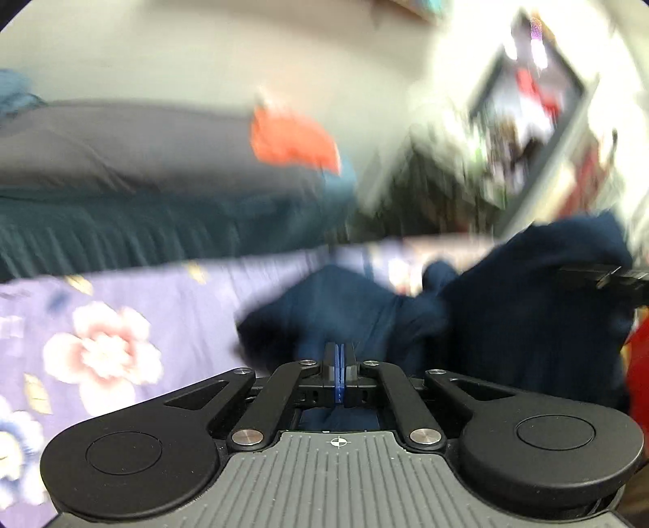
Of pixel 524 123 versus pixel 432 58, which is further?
pixel 524 123

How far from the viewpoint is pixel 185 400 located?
0.076 metres

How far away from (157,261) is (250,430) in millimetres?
933

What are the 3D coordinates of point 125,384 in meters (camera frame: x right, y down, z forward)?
(-0.249, 0.127, 0.281)

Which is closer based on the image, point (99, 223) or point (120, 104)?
point (99, 223)

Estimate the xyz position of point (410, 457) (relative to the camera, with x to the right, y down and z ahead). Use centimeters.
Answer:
(1.6, 3.8, 5.5)

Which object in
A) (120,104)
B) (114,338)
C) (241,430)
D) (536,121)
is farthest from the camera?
(536,121)

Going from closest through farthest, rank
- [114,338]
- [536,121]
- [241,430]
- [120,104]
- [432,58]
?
[241,430], [114,338], [120,104], [432,58], [536,121]

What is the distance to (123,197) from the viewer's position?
25.93 inches

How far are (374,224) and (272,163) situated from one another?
2.312 feet

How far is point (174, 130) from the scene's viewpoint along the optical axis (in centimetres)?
85.1

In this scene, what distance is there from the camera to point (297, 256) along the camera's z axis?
1.020m

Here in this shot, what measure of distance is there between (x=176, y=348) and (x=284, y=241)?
1.973ft

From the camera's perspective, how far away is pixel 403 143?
1514 millimetres

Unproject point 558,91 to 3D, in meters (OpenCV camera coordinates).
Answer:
(1.767, -1.470, 1.575)

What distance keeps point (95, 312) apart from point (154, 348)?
111mm

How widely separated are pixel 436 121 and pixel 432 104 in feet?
0.322

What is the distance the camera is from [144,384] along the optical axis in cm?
29.4

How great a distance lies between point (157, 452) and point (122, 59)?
5.171 ft

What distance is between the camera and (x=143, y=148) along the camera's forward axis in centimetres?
71.5

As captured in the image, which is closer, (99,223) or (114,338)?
(114,338)

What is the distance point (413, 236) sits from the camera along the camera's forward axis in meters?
1.442

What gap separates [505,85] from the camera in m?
1.627
